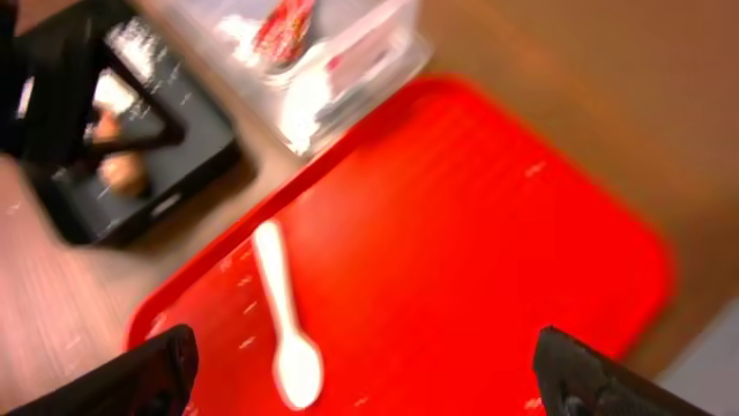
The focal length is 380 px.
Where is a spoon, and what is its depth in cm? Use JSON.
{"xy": [283, 312], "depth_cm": 32.6}
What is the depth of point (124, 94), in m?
0.413
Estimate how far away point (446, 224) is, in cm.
34.6
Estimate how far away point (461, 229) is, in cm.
34.4
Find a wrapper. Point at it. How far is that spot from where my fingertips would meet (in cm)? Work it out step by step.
Where the fingertips would meet: pixel (364, 344), depth ≈ 9.5 cm
Wrapper: pixel (283, 24), depth ≈ 39.5 cm
Forward = object depth − fingertip depth = 39.5 − 9.5 = 30.0 cm
Right of the fingertips ≈ -8.7 cm
Down from the fingertips ≈ -22.8 cm
Straight-line distance = √(forward² + right² + down²) = √(30.0² + (-8.7)² + (-22.8)²) = 38.7 cm
